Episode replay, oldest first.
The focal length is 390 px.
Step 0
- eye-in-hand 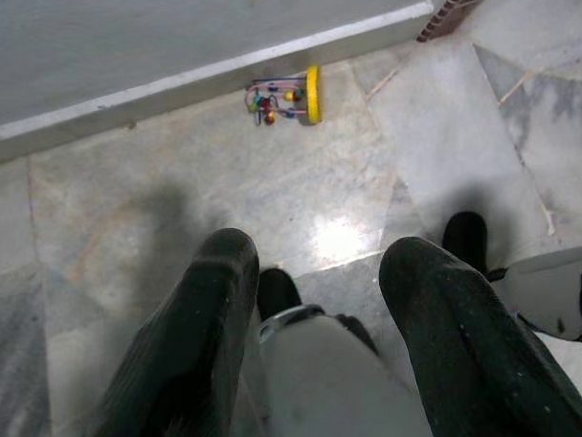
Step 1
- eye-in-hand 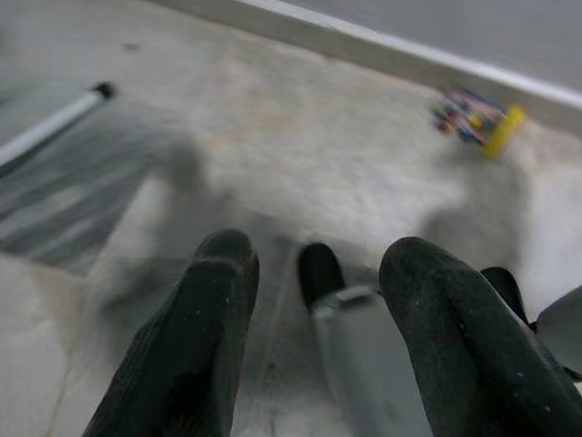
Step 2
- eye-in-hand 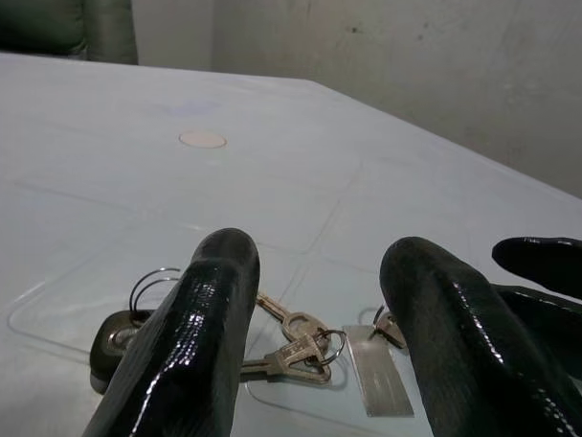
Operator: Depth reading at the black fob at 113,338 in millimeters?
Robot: about 162 mm
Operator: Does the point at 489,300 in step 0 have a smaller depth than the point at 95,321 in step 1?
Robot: yes
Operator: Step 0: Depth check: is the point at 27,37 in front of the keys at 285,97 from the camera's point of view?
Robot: yes
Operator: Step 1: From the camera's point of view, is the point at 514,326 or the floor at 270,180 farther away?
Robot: the floor at 270,180
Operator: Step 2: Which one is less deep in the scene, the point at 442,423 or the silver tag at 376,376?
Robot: the point at 442,423
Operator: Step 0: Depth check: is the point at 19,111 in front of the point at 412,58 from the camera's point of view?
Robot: yes
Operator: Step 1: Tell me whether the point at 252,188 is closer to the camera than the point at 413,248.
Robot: no
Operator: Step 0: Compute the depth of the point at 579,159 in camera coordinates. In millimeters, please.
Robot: about 664 mm
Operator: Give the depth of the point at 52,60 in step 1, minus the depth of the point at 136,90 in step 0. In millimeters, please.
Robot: 229 mm
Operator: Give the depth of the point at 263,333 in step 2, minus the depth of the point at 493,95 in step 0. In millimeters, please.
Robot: -468 mm
